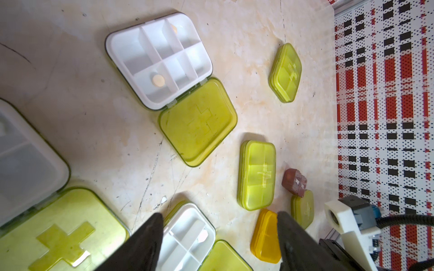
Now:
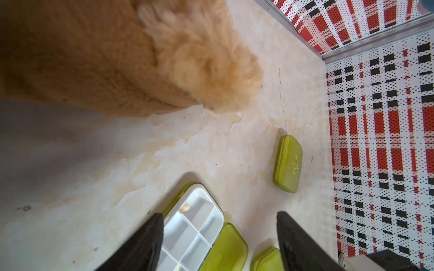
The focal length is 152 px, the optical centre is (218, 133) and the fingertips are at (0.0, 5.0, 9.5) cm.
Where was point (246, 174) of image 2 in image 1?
[239, 56]
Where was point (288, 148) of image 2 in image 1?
[285, 53]
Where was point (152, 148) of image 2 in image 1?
out of view
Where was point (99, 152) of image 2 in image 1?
out of view
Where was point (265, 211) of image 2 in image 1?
[258, 107]
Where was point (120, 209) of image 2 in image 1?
out of view
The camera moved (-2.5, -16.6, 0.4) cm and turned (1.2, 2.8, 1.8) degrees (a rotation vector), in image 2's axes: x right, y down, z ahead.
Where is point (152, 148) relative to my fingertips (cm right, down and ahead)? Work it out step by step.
Same point in image 1: out of view, so can't triangulate
Depth ≈ 14.6 cm
Right of the camera = (x - centre x) · depth / focal length = (152 - 218) · 14.6 / 152 = -6.3 cm
Down from the camera = (y - centre y) · depth / focal length = (148 - 133) · 14.6 / 152 = 1.4 cm
Offset = (right, down, depth) - fingertips = (-6.3, 1.4, 14.6) - (0.0, 5.0, 9.5) = (-6.3, -3.6, 5.1) cm
Would the fingertips close on that exact spot? no
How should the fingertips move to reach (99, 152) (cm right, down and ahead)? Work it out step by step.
Same point in image 1: out of view, so can't triangulate
Depth ≈ 12.0 cm
Right of the camera = (x - centre x) · depth / focal length = (99 - 218) · 12.0 / 152 = -9.4 cm
Down from the camera = (y - centre y) · depth / focal length = (152 - 133) · 12.0 / 152 = 1.5 cm
Offset = (right, down, depth) - fingertips = (-9.4, 1.5, 12.0) - (0.0, 5.0, 9.5) = (-9.4, -3.5, 2.5) cm
Would the fingertips close on that exact spot? no
